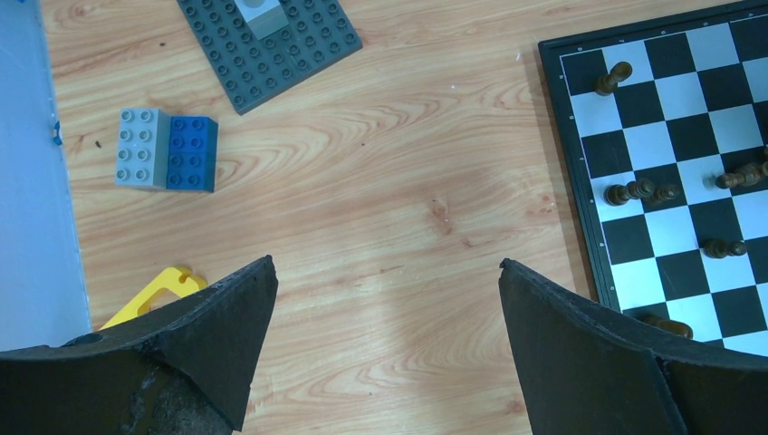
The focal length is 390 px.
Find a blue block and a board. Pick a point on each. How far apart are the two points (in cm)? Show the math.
Blue block: at (190, 165), depth ≈ 32.9 cm
Board: at (676, 129), depth ≈ 31.7 cm
Offset in the image plane ≈ 40.3 cm
Depth offset = 32.9 - 31.7 = 1.2 cm
Total distance = √(offset in the image plane² + depth offset²) = √(40.3² + 1.2²) = 40.3 cm
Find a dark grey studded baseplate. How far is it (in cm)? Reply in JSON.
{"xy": [260, 67], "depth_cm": 34.8}
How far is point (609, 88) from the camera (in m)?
0.313
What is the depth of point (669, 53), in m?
0.323
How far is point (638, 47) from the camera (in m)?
0.325
